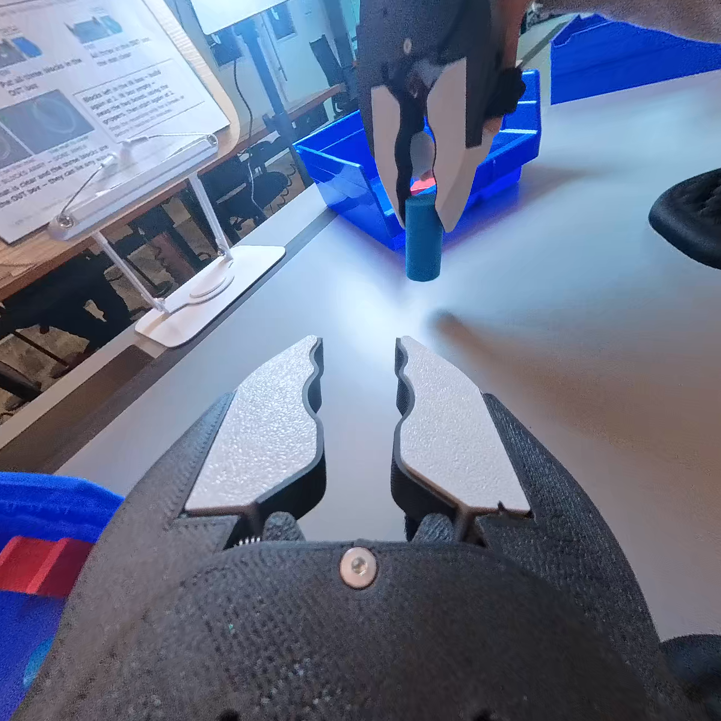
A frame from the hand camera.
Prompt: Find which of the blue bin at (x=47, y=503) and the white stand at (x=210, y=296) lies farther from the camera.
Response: the white stand

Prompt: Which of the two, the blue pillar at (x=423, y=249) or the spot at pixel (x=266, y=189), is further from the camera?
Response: the spot at pixel (x=266, y=189)

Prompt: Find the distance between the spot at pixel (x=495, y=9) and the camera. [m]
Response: approx. 0.148 m

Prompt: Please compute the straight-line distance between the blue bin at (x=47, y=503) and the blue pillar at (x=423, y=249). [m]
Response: approx. 0.278 m

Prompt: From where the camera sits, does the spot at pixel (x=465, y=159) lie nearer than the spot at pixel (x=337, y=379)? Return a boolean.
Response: true

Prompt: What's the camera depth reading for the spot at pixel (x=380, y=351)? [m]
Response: approx. 0.268 m

